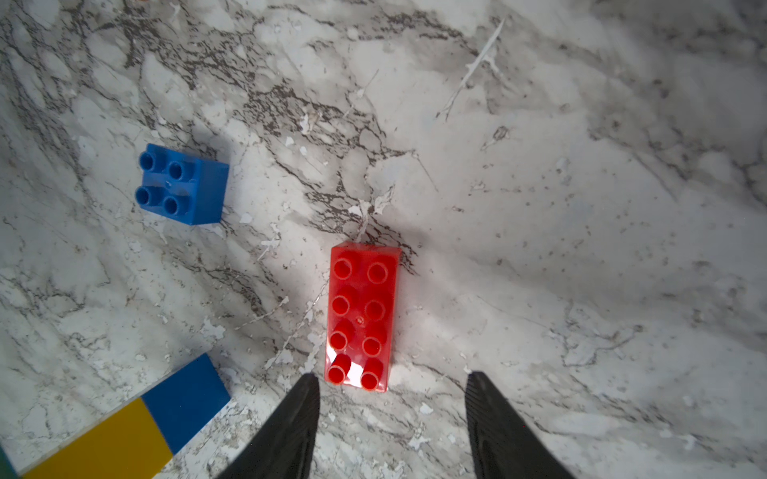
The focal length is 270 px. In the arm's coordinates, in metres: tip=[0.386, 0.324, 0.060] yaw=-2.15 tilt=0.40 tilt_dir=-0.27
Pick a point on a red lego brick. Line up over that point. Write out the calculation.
Red lego brick: pixel (360, 314)
Where the gripper would land: (398, 331)
Gap right in the picture ≈ -0.017 m
Gap up in the picture ≈ 0.014 m
Picture right, in the arm's axes = (cos(yaw), sin(yaw)) = (cos(-2.15), sin(-2.15)) = (-0.547, -0.837)
Picture up, in the arm's axes = (-sin(yaw), cos(yaw)) = (0.837, -0.547)
Move = gap right × picture right + gap up × picture up = -0.017 × (-0.547, -0.837) + 0.014 × (0.837, -0.547) = (0.021, 0.007) m
Target = tip + move = (0.386, 0.324) + (0.021, 0.007) = (0.407, 0.331) m
Distance to move = √(0.021² + 0.007²) = 0.022 m
Already lined up (within 0.02 m)? 0.022 ≥ 0.02, so no
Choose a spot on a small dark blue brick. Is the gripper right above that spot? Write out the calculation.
Small dark blue brick: pixel (181, 184)
Where the gripper would land: (398, 331)
Gap right in the picture ≈ -0.107 m
Gap up in the picture ≈ 0.071 m
Picture right, in the arm's axes = (cos(yaw), sin(yaw)) = (cos(-2.15), sin(-2.15)) = (-0.547, -0.837)
Picture up, in the arm's axes = (-sin(yaw), cos(yaw)) = (0.837, -0.547)
Move = gap right × picture right + gap up × picture up = -0.107 × (-0.547, -0.837) + 0.071 × (0.837, -0.547) = (0.118, 0.051) m
Target = tip + move = (0.386, 0.324) + (0.118, 0.051) = (0.504, 0.375) m
Distance to move = √(0.118² + 0.051²) = 0.129 m
Lined up (within 0.02 m)? 0.129 ≥ 0.02, so no
